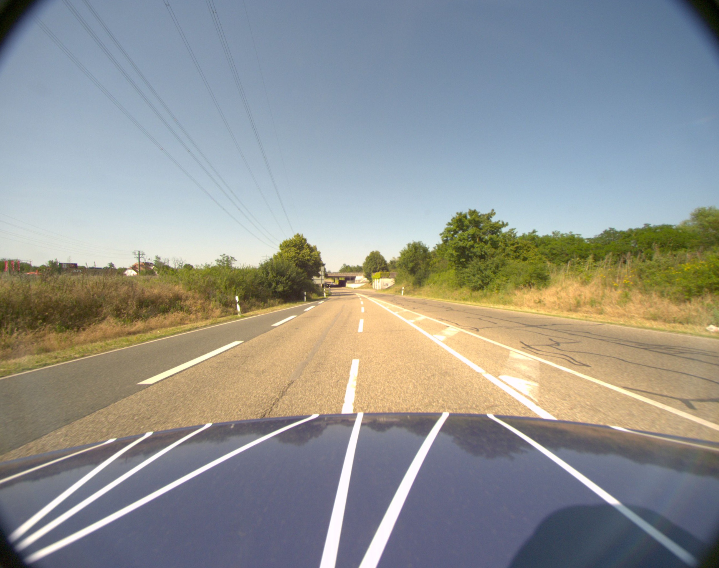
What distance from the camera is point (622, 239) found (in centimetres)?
3634

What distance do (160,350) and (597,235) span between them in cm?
6280

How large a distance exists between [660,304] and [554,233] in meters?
50.5

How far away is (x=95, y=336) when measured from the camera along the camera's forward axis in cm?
874

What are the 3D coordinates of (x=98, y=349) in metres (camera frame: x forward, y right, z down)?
(7.80, -8.12, 1.94)

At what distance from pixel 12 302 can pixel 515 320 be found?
17.6 meters

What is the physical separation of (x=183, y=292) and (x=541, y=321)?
18.6m

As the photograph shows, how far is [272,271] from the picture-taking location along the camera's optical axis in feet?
75.8

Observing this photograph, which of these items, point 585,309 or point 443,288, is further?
point 443,288

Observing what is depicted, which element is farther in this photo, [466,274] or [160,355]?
[466,274]

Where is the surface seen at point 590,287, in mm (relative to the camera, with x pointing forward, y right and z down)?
(13007, 11830, 45)

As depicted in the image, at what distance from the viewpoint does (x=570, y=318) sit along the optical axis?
11.2 m

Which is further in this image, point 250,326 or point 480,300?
point 480,300

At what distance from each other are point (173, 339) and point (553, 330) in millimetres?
12869

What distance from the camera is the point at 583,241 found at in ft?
145

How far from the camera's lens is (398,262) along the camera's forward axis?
4259cm

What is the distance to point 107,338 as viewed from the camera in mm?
8798

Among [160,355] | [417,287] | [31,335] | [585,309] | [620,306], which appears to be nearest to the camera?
[160,355]

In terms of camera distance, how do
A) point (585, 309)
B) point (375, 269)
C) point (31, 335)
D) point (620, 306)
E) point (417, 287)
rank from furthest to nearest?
point (375, 269)
point (417, 287)
point (585, 309)
point (620, 306)
point (31, 335)

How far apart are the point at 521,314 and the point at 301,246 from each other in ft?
88.5

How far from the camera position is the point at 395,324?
33.6 feet

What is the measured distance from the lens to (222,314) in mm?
14871

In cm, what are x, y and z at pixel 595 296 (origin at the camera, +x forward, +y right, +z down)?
(1227, 1142, 48)
